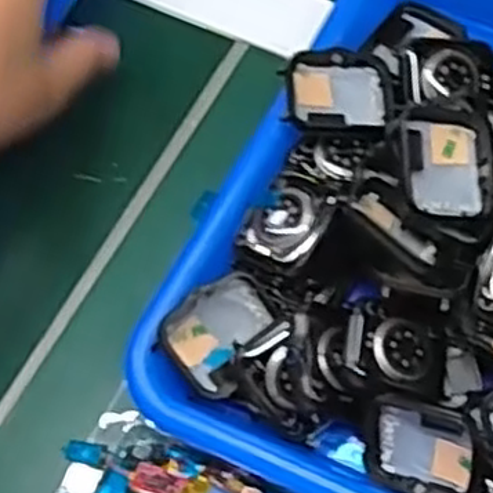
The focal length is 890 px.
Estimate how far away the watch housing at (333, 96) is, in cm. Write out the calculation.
Opposite edges: (286, 91), (393, 91)
Real span ~ 4.3 cm
Apparent span = 393 - 286 = 107 px
Depth = focal length * real span / apparent span = 890 * 4.3 / 107 = 35.8 cm
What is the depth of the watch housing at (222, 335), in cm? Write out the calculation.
Opposite edges: (179, 368), (266, 302)
Real span ~ 4.0 cm
Apparent span = sqrt((266 - 179)**2 + (368 - 302)**2) = 109 px
Depth = focal length * real span / apparent span = 890 * 4.0 / 109 = 32.7 cm
